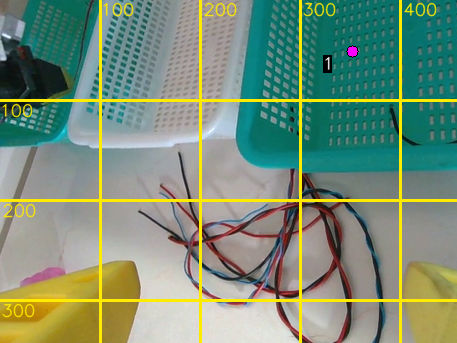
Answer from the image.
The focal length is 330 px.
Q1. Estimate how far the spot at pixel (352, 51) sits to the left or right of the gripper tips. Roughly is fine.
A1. right: 92mm

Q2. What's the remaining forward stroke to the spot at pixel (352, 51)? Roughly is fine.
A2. 317mm

